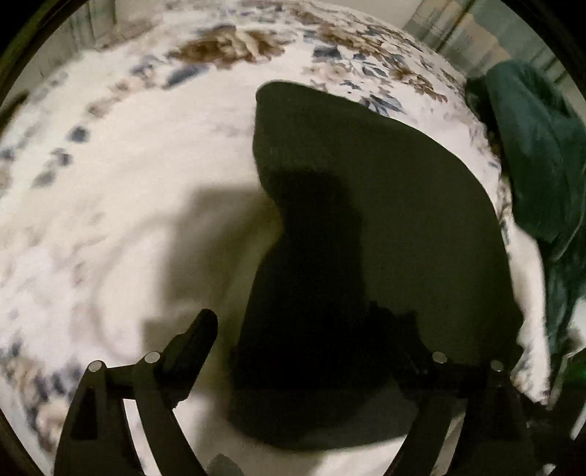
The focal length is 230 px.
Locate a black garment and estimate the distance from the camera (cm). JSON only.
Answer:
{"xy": [366, 205], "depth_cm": 14.0}

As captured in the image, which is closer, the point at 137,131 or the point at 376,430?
the point at 376,430

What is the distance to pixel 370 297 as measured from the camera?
12.3 centimetres

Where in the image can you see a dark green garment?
(531, 154)

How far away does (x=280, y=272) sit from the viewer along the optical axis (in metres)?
0.126

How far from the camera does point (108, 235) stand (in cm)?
12.4

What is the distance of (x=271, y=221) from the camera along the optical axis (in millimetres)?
156

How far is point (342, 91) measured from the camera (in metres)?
0.227

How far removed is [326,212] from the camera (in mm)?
135

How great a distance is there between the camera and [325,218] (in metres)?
0.134

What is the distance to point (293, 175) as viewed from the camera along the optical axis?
0.141 metres

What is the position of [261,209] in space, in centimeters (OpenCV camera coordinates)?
(-2.3, -2.8, 15.7)

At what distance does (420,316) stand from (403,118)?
0.835ft

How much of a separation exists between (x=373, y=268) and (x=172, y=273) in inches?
4.93

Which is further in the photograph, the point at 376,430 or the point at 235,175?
the point at 235,175

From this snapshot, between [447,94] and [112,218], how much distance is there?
24.19 inches

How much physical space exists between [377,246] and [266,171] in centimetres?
9.0

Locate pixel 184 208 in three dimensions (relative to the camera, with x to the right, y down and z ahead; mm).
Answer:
(-77, -30, 145)

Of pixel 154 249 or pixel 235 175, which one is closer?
pixel 154 249
